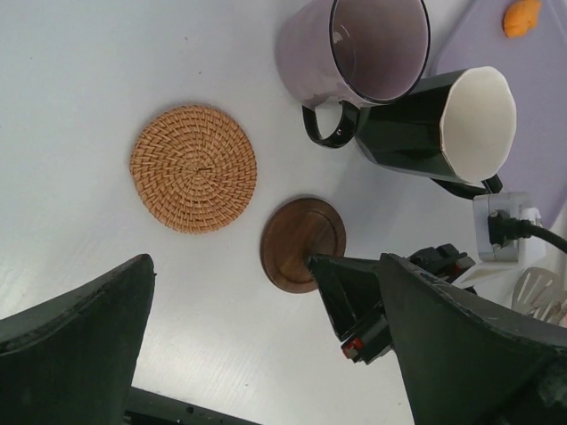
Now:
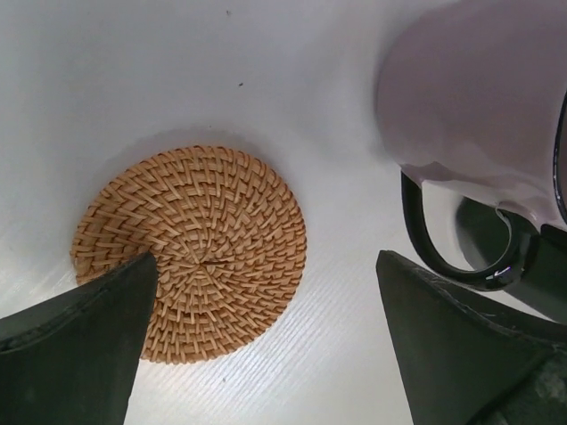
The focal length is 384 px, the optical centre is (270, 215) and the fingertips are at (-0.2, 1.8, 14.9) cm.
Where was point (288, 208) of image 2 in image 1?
[238, 134]
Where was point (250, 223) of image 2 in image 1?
[218, 145]
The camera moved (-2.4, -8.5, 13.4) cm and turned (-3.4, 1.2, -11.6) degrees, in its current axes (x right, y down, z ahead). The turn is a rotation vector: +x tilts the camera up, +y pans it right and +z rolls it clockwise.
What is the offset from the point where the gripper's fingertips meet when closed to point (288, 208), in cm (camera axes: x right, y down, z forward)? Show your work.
In image 1: (238, 134)
Lens distortion: small
Corrected for the turn = (238, 134) rotated by (3.4, -1.2, 11.6) degrees = (249, 104)
Parallax in y = 104 - 208 = -104 px
Pixels from centre = 104 - 215 = -111 px
Depth = (focal length * move down - pixels from centre * move ahead) / parallax = (384 * (-8.5) - (-111) * 13.4) / (-104) = (-3264 - (-1487.4)) / (-104) = -1776.6 / (-104) = 17.1 cm
Right of the camera = (x - centre x) * depth / focal length = (288 - 270) * 17.1 / 384 = 0.8 cm
Down from the camera = (y - centre y) * depth / focal length = (208 - 215) * 17.1 / 384 = -0.3 cm
From the fingertips = (right, down, depth) - fingertips = (0.8, -0.3, 17.1) - (-0.2, 1.8, 14.9) = (1.0, -2.1, 2.2) cm
Is that point where the fingertips would close? no
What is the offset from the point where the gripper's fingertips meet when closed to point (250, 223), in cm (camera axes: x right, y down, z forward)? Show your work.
In image 1: (218, 145)
Lens distortion: small
Corrected for the turn = (218, 145) rotated by (3.4, -1.2, 11.6) degrees = (227, 111)
Parallax in y = 111 - 223 = -112 px
Pixels from centre = 111 - 215 = -104 px
Depth = (focal length * move down - pixels from centre * move ahead) / parallax = (384 * (-8.5) - (-104) * 13.4) / (-112) = (-3264 - (-1393.6)) / (-112) = -1870.4 / (-112) = 16.7 cm
Right of the camera = (x - centre x) * depth / focal length = (250 - 270) * 16.7 / 384 = -0.9 cm
Down from the camera = (y - centre y) * depth / focal length = (223 - 215) * 16.7 / 384 = 0.3 cm
From the fingertips = (right, down, depth) - fingertips = (-0.9, 0.3, 16.7) - (-0.2, 1.8, 14.9) = (-0.7, -1.5, 1.8) cm
Is that point where the fingertips would close? no
